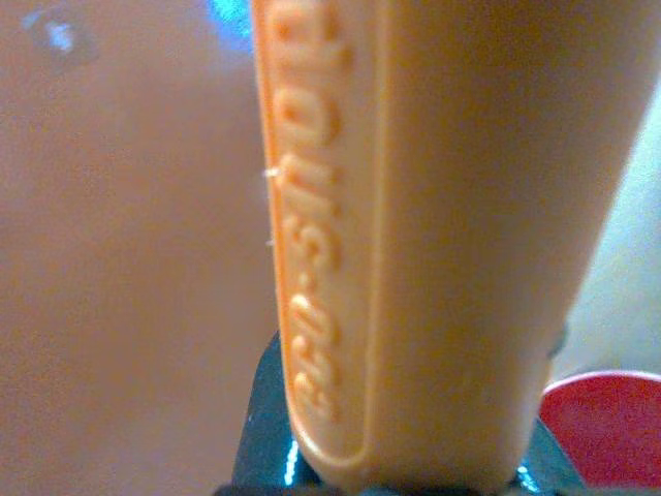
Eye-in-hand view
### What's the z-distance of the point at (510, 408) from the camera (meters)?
0.061 meters.

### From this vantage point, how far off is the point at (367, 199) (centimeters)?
5.1 centimeters.

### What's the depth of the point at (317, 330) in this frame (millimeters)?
64 millimeters.

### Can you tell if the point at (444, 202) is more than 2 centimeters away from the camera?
Yep.

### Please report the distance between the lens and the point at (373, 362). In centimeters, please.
6.0 centimeters.

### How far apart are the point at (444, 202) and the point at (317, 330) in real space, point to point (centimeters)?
2.8 centimeters.

